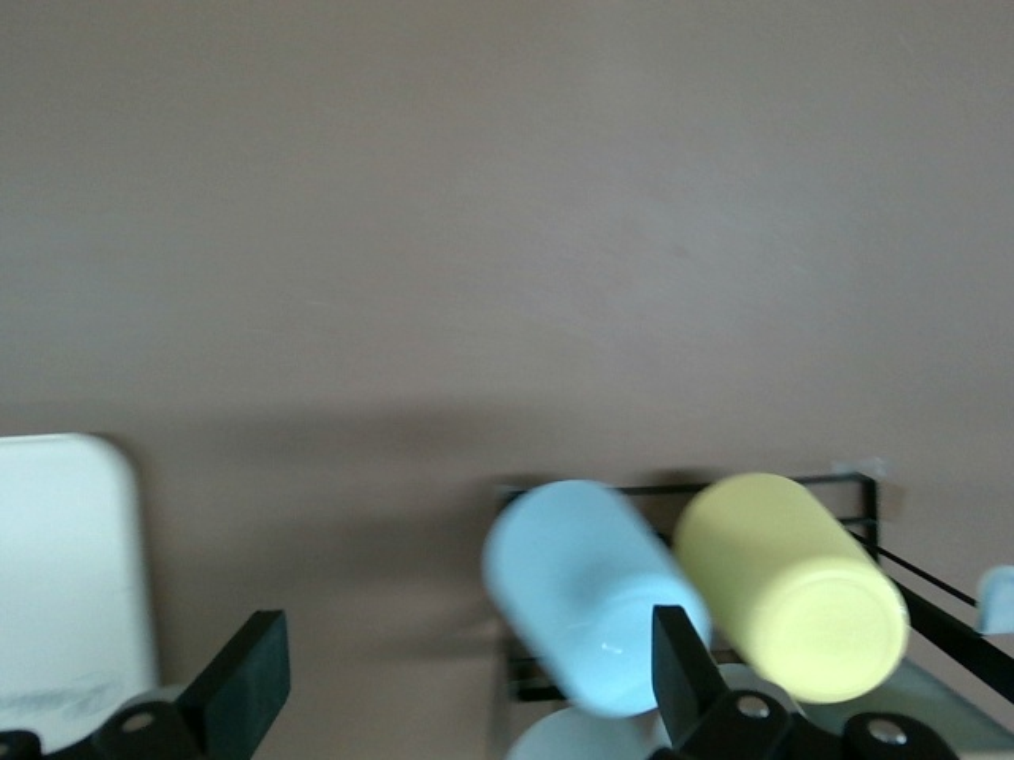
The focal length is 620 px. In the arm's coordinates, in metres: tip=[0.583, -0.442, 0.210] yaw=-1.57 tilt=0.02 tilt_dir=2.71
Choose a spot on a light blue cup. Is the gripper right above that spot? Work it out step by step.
Light blue cup: at (579, 570)
Spot straight below the gripper: (498, 451)
Offset right in the image ≈ 0.035 m
Offset up in the image ≈ -0.018 m
Image right, in the arm's axes = (cos(yaw), sin(yaw)) = (cos(-1.57), sin(-1.57)) = (0.001, -1.000)
Image up, in the arm's axes = (-sin(yaw), cos(yaw)) = (1.000, 0.001)
Move = offset right × image right + offset up × image up = 0.035 × (0.001, -1.000) + (-0.018) × (1.000, 0.001) = (-0.018, -0.035) m
Goal = tip + move = (0.583, -0.442) + (-0.018, -0.035) = (0.565, -0.477) m
Distance to move = √((-0.018)² + (-0.035)²) = 0.039 m
Lined up (within 0.02 m)? 0.039 ≥ 0.02, so no
